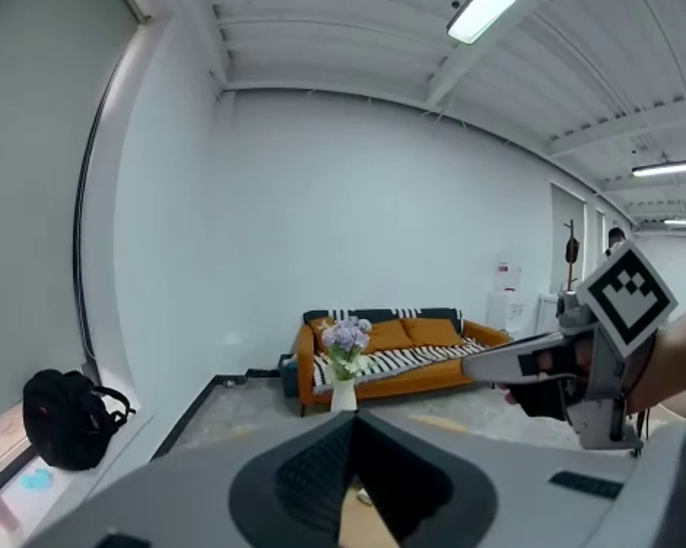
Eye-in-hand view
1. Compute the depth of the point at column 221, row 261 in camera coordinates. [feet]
5.7 feet.
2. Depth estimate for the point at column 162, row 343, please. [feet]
3.4 feet.
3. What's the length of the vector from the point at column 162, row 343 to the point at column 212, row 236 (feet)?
3.2 feet.
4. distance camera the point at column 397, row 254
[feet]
6.4 feet.
